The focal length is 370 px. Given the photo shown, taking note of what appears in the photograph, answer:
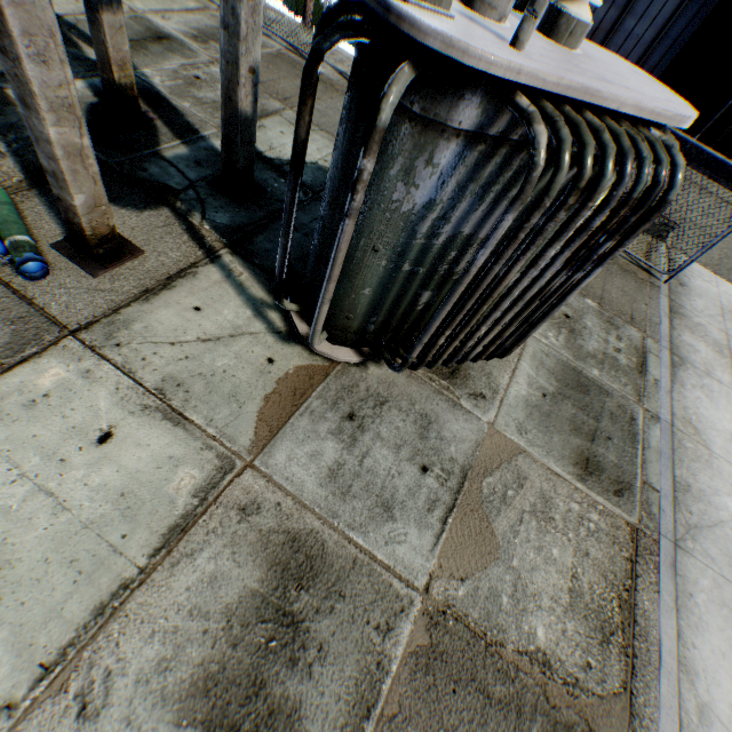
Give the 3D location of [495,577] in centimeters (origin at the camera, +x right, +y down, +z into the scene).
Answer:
(120, 195, 339)

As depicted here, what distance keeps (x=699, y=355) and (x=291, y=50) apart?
36.5ft

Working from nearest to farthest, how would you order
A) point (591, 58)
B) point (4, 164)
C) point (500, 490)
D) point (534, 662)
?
point (591, 58) → point (534, 662) → point (500, 490) → point (4, 164)

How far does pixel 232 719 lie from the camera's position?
237cm

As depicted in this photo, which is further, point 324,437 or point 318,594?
point 324,437

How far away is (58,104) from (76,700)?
4.14m

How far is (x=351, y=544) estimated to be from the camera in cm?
317

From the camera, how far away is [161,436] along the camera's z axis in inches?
126

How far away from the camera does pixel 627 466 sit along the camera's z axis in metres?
4.66

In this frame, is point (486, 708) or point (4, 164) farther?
point (4, 164)

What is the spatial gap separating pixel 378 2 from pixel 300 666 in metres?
4.14

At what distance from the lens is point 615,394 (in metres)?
5.39

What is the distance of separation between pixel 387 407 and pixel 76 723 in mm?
3181

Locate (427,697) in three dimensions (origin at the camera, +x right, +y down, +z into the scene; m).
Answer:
(0.46, 2.48, 2.74)

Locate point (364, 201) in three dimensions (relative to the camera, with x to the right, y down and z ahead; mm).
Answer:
(-13, -1245, 2777)

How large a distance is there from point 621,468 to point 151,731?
520 cm

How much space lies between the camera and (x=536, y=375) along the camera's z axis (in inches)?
200

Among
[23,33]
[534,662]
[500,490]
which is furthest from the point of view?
[500,490]

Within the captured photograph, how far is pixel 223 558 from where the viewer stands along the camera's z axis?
2838 mm

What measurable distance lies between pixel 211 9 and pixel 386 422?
36.6 feet

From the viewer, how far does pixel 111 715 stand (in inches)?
87.8

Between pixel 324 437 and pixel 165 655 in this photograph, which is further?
pixel 324 437

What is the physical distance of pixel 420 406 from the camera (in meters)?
4.20
